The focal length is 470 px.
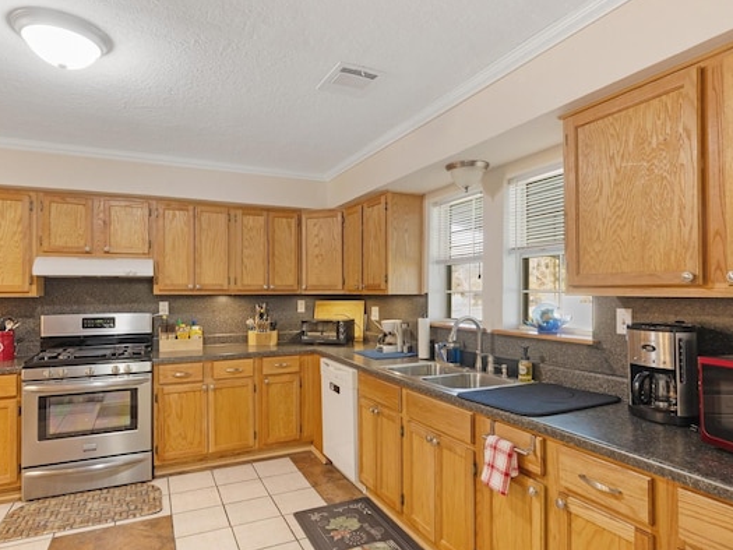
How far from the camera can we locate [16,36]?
1985 millimetres

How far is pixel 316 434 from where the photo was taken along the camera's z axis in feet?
13.0

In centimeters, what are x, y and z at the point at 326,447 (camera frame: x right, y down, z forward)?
(-33, 138, 369)

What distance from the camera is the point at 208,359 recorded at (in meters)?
3.62

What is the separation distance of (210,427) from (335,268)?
1.72 metres

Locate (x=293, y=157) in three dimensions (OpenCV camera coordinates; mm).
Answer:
(-594, -958, 3805)

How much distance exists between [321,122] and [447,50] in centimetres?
110

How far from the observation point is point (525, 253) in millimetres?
2922

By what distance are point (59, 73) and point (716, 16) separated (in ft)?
9.06

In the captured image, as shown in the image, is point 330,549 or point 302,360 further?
point 302,360

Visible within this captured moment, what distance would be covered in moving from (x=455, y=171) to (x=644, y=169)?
1166mm

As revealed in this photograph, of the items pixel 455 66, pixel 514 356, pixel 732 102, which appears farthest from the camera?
pixel 514 356

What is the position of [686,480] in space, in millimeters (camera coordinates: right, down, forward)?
(868, 561, 1284)

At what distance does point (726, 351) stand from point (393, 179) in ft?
7.11

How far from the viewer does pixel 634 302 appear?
2177 millimetres

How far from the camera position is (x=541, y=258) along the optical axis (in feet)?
9.49

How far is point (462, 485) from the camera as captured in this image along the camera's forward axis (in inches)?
85.2

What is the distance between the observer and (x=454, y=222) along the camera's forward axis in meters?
3.64

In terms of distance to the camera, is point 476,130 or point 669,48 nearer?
point 669,48

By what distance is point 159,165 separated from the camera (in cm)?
379

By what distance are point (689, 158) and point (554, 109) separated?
1.94 feet

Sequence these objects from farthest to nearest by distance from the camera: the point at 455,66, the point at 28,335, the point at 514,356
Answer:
the point at 28,335
the point at 514,356
the point at 455,66
